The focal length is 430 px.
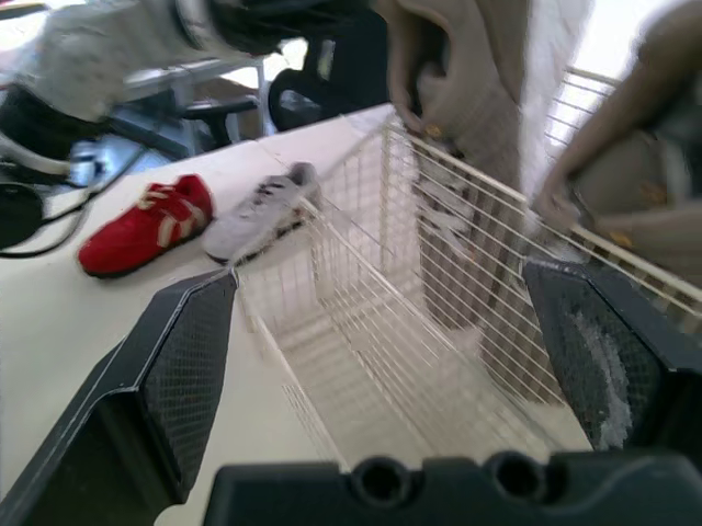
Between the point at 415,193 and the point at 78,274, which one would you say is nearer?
the point at 415,193

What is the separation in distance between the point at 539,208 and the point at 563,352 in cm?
13.6

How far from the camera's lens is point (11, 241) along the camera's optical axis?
0.333 metres

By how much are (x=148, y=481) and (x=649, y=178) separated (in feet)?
0.675

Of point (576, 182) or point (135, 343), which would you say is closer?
point (135, 343)

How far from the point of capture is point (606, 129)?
0.593ft

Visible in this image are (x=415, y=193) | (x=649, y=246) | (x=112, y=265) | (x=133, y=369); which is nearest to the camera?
(x=133, y=369)

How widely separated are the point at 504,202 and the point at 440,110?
2.59 inches

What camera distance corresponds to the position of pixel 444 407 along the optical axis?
33.8 cm

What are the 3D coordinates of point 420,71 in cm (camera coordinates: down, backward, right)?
(-12.3, -27.5, 4.2)

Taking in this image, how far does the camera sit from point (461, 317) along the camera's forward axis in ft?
1.186

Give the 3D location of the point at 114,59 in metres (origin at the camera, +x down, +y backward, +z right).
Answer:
(-0.145, -0.302, -0.171)

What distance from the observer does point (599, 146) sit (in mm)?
185

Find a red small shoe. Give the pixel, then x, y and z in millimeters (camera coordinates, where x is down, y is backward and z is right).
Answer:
[143, 226], at (-41, -479, -238)

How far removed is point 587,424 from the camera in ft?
0.249

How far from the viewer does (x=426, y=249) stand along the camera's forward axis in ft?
1.145

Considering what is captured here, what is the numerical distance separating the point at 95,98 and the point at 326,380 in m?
0.282

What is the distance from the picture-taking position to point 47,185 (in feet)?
1.083
